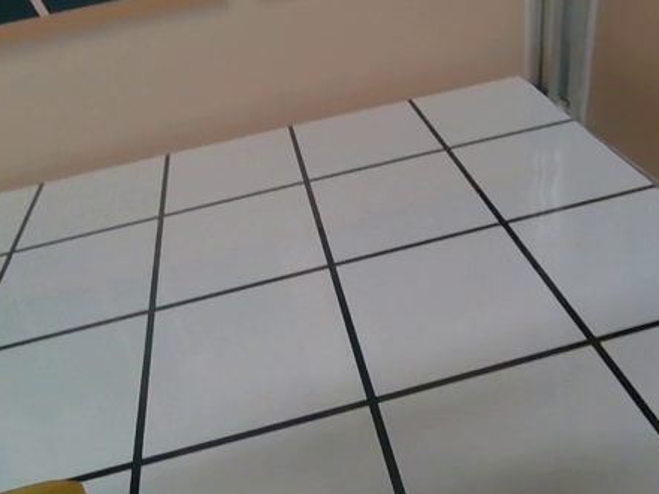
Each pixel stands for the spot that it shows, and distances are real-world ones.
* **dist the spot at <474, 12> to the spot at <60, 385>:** 0.41 m.
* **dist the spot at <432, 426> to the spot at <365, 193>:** 0.19 m.
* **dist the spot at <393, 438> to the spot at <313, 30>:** 0.35 m.
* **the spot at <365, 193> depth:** 0.38 m.
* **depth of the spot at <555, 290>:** 0.28 m.
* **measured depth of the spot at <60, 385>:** 0.29 m.
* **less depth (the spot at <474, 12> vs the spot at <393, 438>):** The spot at <393, 438>.
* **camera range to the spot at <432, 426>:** 0.23 m.
